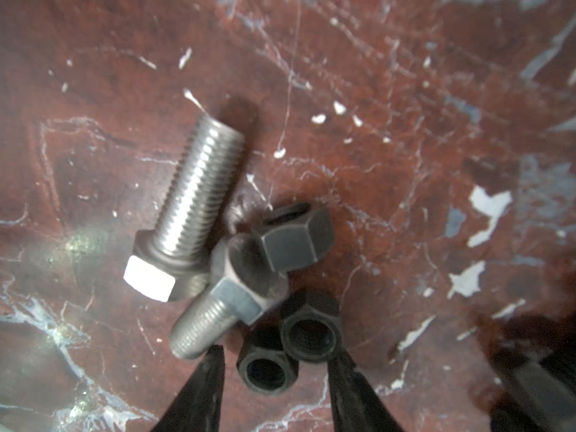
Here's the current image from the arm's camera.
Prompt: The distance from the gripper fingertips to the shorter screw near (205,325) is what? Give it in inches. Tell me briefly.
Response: About 1.4 in.

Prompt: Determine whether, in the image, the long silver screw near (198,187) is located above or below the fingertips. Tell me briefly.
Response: In the image, the long silver screw near (198,187) is above the fingertips.

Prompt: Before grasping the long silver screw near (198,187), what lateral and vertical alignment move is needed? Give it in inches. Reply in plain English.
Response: Needs 0.9 in left and 2.5 in up to point at the long silver screw near (198,187).

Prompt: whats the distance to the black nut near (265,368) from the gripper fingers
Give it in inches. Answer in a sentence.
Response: The fingertips are 0.2 in from the black nut near (265,368).

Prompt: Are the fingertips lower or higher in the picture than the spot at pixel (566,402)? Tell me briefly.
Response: In the picture, the fingertips appear higher than the spot at pixel (566,402).

